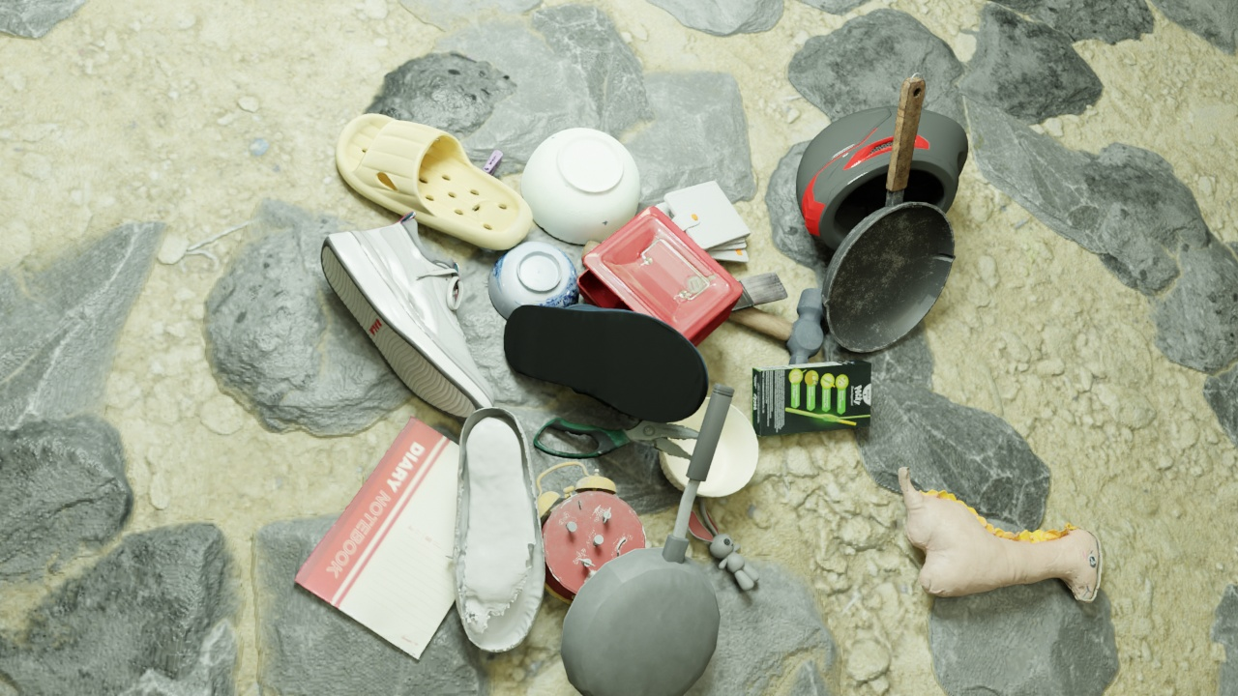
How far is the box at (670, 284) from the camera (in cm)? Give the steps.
Edges: (606, 239), (710, 334)
Real size parallel to the image plane ~ 16.4 cm
Apparent size = sqrt((710 - 606)**2 + (334 - 239)**2) = 141 px
Focal length ~ 890 px
Distance from the camera = focal length * real size / apparent size = 890 * 16.4 / 141 = 103.5 cm
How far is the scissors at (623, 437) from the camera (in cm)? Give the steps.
Edges: (535, 433), (693, 439)
Real size parallel to the image plane ~ 17.9 cm
Apparent size = sqrt((693 - 535)**2 + (439 - 433)**2) = 158 px
Distance from the camera = focal length * real size / apparent size = 890 * 17.9 / 158 = 100.8 cm
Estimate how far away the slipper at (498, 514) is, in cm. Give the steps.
Edges: (498, 408), (498, 652)
Real size parallel to the image plane ~ 25.4 cm
Apparent size = 652 - 408 = 244 px
Distance from the camera = focal length * real size / apparent size = 890 * 25.4 / 244 = 92.6 cm
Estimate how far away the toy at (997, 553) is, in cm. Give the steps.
Edges: (904, 526), (1097, 594)
Real size parallel to the image plane ~ 24.8 cm
Apparent size = sqrt((1097 - 904)**2 + (594 - 526)**2) = 205 px
Distance from the camera = focal length * real size / apparent size = 890 * 24.8 / 205 = 107.7 cm
